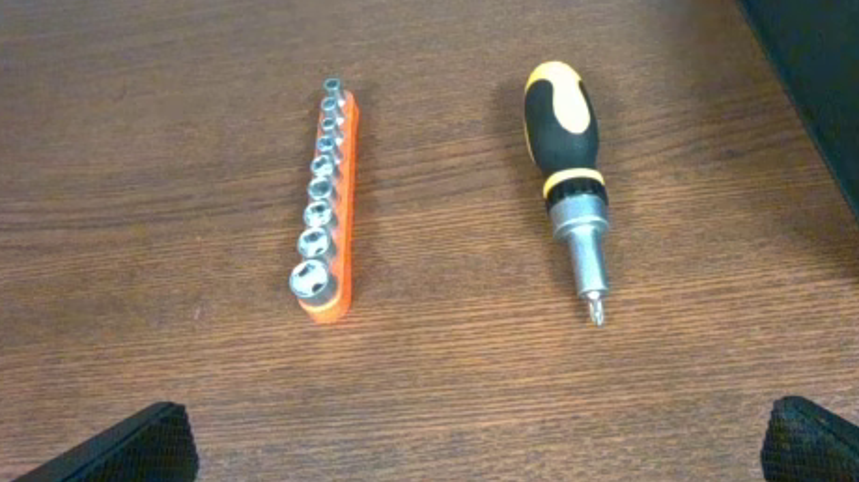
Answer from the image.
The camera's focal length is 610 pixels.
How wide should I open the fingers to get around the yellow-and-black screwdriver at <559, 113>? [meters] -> ~0.024 meters.
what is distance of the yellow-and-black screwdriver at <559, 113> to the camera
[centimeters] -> ~24.8 centimeters.
